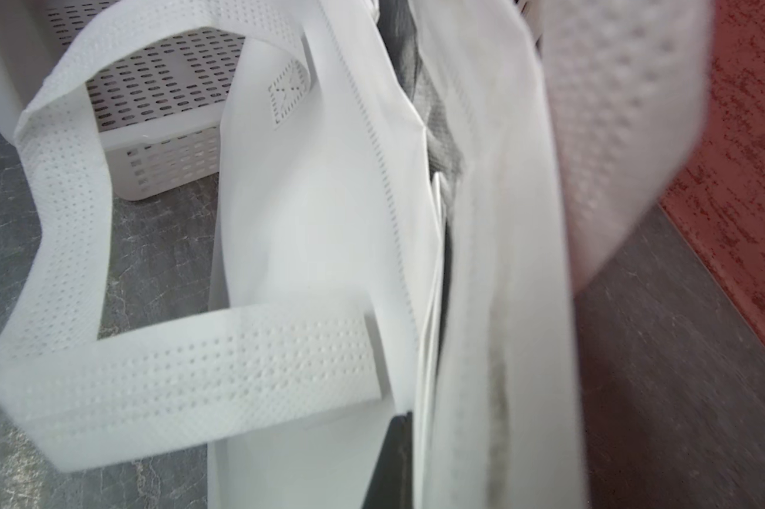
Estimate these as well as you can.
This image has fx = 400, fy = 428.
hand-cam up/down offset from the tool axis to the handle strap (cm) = 1.5 up
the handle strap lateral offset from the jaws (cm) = 5.3 to the left
